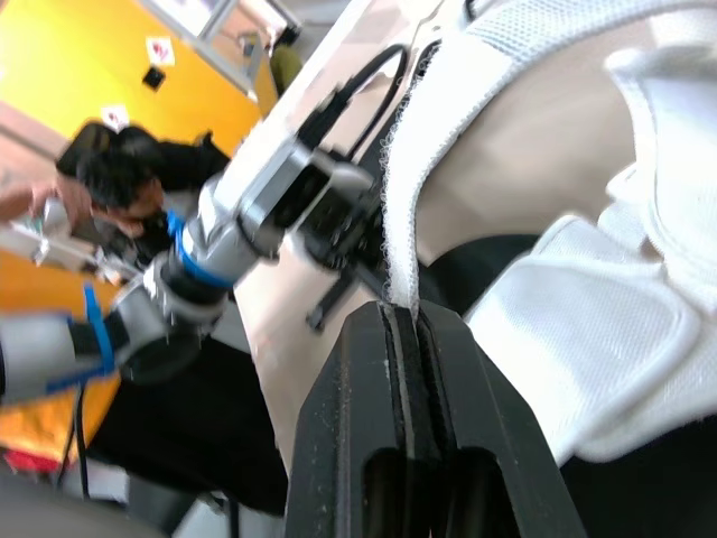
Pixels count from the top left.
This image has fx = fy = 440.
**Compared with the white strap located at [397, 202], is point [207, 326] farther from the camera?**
yes

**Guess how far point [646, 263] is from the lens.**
Its depth is about 16.8cm.

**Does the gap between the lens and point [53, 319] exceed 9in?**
yes

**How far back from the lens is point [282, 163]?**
Close to 21.8cm.

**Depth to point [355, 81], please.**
Maybe 24.5cm.

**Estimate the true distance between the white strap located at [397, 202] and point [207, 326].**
Close to 32.4cm.

